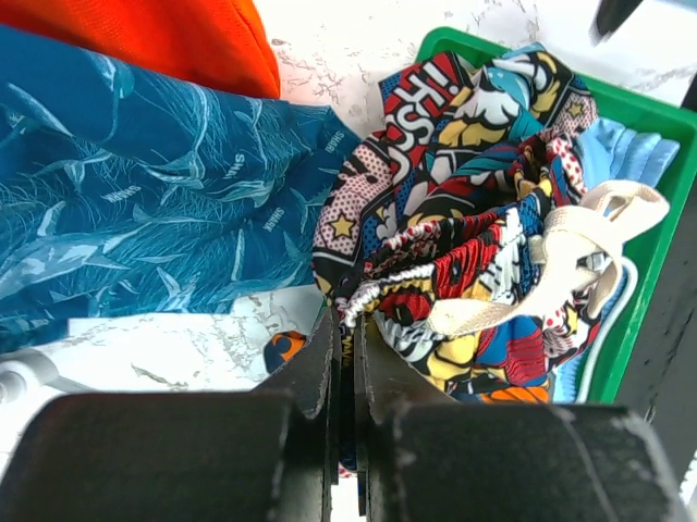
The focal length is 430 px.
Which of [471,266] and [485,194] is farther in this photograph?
[485,194]

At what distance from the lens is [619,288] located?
353 mm

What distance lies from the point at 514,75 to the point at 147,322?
0.395 metres

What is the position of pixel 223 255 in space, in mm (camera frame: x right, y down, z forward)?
(-123, -7, 403)

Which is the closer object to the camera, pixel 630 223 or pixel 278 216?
pixel 630 223

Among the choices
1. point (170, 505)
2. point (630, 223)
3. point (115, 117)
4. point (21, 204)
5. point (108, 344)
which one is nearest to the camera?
point (170, 505)

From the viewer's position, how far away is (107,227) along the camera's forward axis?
29.2 centimetres

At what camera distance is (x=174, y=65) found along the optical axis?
8.83 inches

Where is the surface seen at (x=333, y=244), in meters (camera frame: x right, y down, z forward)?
(-0.014, -0.013, 0.296)

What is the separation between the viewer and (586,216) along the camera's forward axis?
16.2 cm

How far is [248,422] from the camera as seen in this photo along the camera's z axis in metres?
0.033

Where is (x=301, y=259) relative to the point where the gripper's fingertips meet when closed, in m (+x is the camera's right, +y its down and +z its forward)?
(-0.048, -0.022, 0.251)

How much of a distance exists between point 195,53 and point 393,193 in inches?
6.00

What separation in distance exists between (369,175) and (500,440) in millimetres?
293

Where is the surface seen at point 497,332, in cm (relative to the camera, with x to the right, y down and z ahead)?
(5.6, 2.7, 16.7)

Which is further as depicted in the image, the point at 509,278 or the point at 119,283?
the point at 119,283

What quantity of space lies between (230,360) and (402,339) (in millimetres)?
309

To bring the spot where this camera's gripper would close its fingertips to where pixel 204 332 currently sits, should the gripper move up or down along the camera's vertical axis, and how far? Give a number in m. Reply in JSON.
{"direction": "down", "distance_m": 0.049}

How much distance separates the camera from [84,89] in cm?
13.5

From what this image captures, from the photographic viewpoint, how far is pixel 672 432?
1.277ft

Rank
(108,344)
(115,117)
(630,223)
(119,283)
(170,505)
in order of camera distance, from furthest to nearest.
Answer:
(108,344)
(119,283)
(630,223)
(115,117)
(170,505)

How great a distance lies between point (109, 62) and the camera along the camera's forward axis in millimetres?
143

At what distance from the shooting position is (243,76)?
10.24 inches

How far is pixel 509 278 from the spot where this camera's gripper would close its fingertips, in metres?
0.066

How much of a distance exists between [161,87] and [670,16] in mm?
486

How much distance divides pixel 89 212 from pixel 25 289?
81mm

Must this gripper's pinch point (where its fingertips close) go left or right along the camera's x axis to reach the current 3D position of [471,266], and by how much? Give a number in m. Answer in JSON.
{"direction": "right", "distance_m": 0.045}
